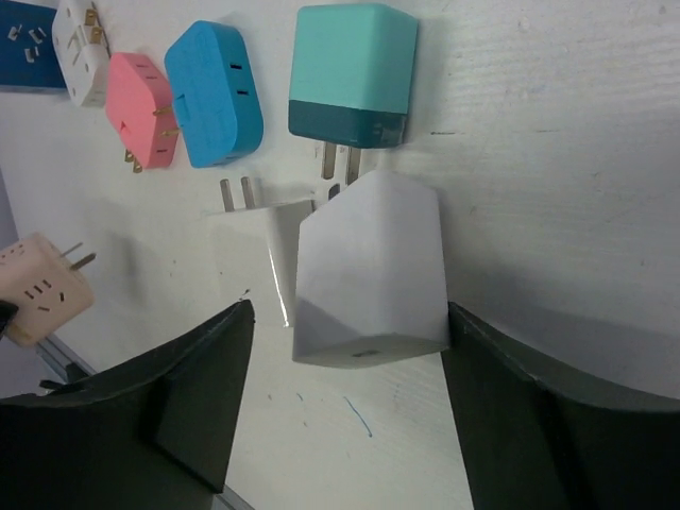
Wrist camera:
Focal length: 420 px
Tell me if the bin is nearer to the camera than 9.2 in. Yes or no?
I'd need a view that shows the bin, and this one doesn't.

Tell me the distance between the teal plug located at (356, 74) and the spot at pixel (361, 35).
approximately 0.5 in

